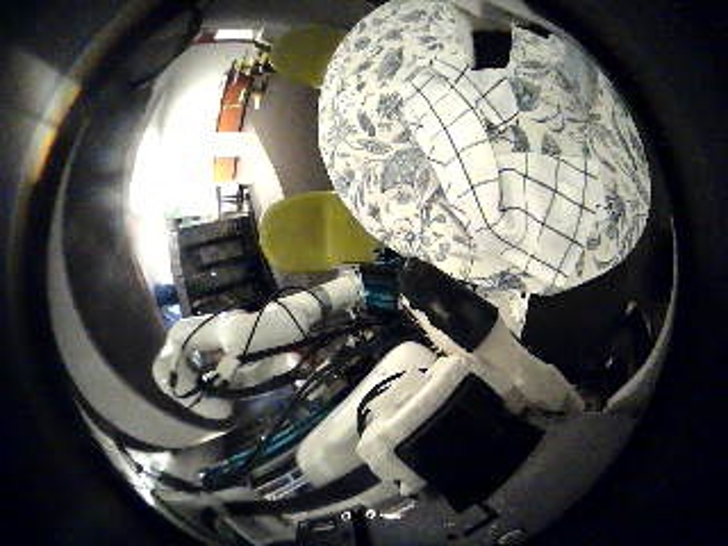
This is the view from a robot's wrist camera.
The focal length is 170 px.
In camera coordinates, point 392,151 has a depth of 32.9 cm.
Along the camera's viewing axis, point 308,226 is 102.7 cm out.
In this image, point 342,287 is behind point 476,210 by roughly 35.1 cm.
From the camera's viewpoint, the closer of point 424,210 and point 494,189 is point 494,189.
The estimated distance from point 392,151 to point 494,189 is 23.8 cm.
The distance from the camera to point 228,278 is 278.7 cm.
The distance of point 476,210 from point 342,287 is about 43.5 cm.
